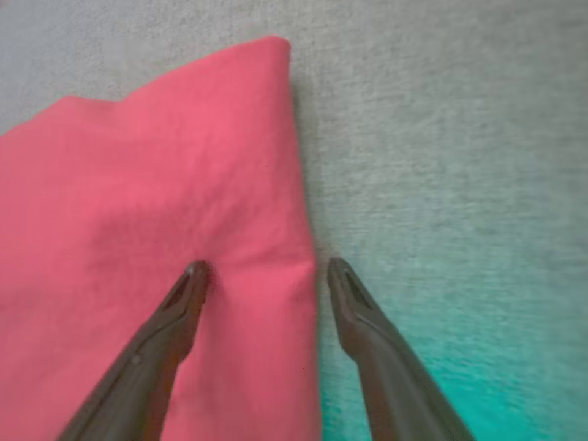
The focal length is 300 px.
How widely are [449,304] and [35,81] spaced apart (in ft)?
0.903

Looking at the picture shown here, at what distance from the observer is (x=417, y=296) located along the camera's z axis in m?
0.090

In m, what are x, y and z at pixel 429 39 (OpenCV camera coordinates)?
(0.043, -0.058, 0.105)

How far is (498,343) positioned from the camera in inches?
3.21

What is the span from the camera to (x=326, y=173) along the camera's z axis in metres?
0.105

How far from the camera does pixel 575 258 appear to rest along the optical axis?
0.264ft

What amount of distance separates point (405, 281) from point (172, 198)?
7.7 centimetres

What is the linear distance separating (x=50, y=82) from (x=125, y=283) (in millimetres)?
172

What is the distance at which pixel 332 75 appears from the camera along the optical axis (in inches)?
4.44

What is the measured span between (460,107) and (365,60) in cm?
3.5

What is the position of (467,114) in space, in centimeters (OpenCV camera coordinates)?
(5.1, -3.1, 9.6)

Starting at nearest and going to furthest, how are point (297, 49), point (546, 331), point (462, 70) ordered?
point (546, 331)
point (462, 70)
point (297, 49)

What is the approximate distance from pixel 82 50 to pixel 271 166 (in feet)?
0.572

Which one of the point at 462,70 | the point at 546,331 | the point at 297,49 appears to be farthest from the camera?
the point at 297,49

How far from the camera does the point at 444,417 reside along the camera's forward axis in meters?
0.055

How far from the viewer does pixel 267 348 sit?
8.9 cm

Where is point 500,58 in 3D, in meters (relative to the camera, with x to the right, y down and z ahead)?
(0.060, -0.048, 0.097)

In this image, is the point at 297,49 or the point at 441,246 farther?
the point at 297,49

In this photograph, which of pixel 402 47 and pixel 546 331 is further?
pixel 402 47

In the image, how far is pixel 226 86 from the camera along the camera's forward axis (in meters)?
0.100

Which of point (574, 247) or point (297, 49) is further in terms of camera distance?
point (297, 49)

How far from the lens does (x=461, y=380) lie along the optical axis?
0.270ft

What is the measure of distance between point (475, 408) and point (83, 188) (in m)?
0.143
